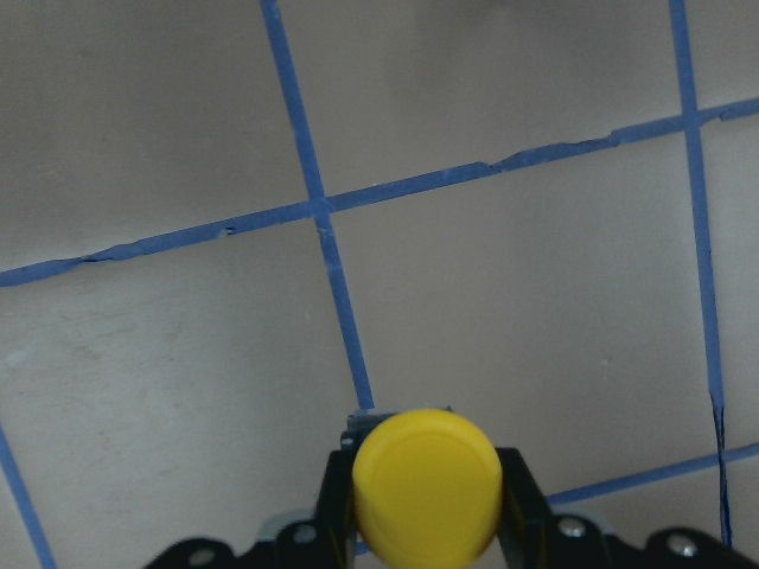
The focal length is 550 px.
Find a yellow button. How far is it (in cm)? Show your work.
Position in the image: (428, 474)
Edge pixels: (355, 488), (501, 488)
Span in pixels = 501 - 355 = 146 px
Physical span ~ 3.7 cm
Depth = focal length * physical span / span in pixels = 550 * 3.7 / 146 = 13.9 cm
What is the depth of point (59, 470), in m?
0.36
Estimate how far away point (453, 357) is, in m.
0.36
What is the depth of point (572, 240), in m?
0.35
